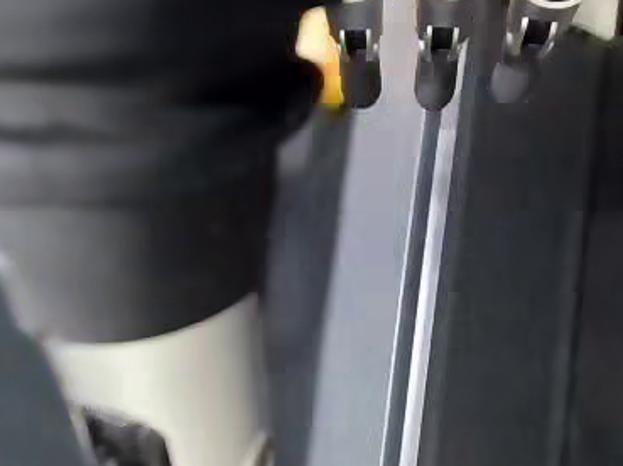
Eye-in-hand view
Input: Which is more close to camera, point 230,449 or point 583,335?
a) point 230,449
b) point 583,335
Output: a
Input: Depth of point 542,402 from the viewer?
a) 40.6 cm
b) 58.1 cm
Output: b
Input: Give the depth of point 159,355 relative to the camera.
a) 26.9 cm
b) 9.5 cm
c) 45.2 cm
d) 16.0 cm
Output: b
